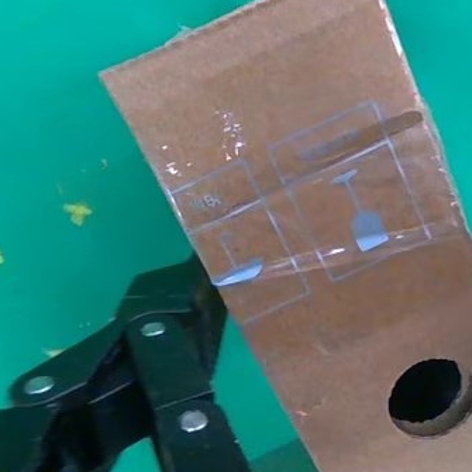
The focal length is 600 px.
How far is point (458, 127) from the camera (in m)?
0.23
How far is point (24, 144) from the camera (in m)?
0.22
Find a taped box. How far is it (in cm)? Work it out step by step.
Location: (275, 112)
Opposite edges: (241, 324), (464, 219)
Apparent span = sqrt((464 - 241)**2 + (324 - 219)**2) = 246 px
True span ~ 5.2 cm
Distance = focal length * true span / apparent span = 600 * 5.2 / 246 = 12.7 cm
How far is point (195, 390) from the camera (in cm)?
10.0
